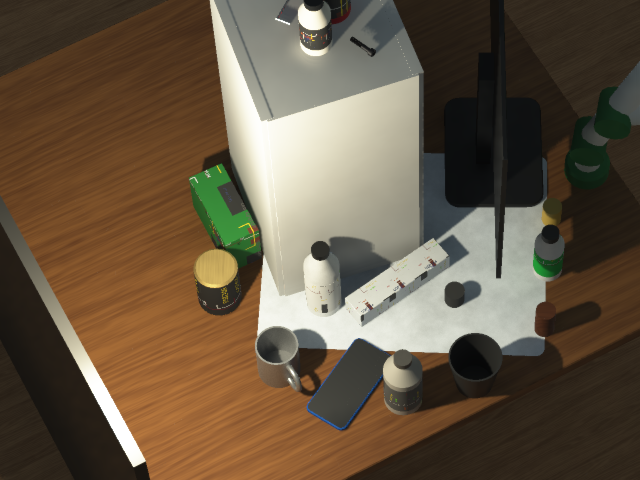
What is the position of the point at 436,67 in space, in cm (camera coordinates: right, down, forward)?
(20.8, -30.8, 446.4)

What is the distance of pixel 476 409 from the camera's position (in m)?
4.137

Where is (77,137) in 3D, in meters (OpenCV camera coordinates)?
(-0.429, -0.181, 4.420)

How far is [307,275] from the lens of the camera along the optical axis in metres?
4.122

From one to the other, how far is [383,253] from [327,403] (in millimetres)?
282

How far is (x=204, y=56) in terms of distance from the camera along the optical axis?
4493 mm

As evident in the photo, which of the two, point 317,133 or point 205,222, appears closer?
point 317,133

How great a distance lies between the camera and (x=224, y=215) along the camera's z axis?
4.217m

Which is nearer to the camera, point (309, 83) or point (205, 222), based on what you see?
point (309, 83)

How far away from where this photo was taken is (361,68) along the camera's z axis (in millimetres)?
3795

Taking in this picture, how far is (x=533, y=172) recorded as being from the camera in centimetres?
434.0

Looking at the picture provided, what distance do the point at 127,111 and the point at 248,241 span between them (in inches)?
15.38

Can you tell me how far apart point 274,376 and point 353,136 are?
480 mm

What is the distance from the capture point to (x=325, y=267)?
13.455 ft

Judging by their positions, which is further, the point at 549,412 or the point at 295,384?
the point at 549,412

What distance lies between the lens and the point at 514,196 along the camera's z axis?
431.8 cm

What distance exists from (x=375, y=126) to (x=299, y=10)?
0.241 m
